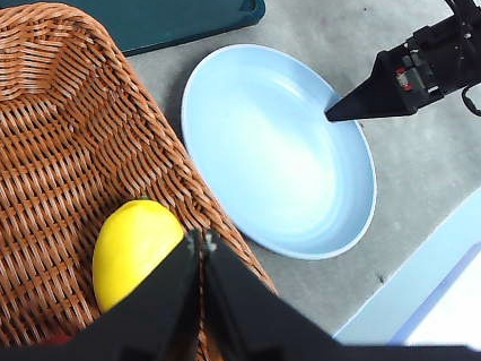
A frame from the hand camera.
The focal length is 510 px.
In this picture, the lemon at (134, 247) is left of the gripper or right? left
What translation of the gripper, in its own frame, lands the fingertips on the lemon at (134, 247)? left by 3.7 cm, then down by 8.3 cm, then forward by 13.3 cm
